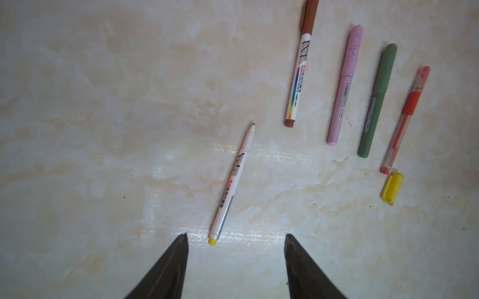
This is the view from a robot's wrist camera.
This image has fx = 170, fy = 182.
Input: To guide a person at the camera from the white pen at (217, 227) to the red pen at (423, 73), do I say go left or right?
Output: right
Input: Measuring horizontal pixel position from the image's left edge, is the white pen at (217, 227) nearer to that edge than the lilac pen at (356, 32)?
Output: yes
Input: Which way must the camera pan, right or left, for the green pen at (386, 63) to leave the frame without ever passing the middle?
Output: left
